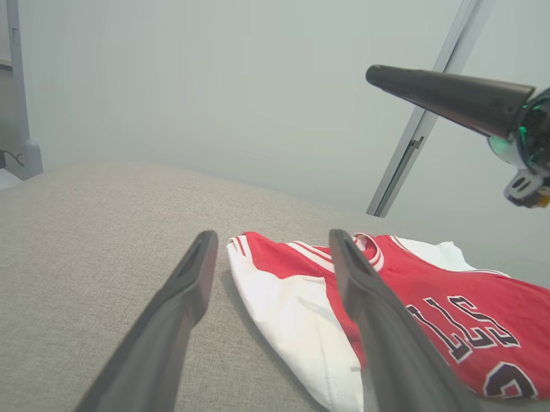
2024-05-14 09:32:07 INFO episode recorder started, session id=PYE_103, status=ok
Query: What's the range from the camera to the jersey at column 427, row 309?
Result: 25.6 cm
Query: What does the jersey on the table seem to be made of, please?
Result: It seems to be made of soft fabric.
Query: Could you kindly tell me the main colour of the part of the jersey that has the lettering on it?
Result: Red
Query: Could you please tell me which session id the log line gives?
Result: PYE_103
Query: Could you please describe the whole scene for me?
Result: A jersey with lettering on it lies loosely on a flat, speckled surface, with two dark gripper fingers in the foreground. Behind it are plain pale panels with upright posts. Part of another dark, rod-like device reaches in from the right.
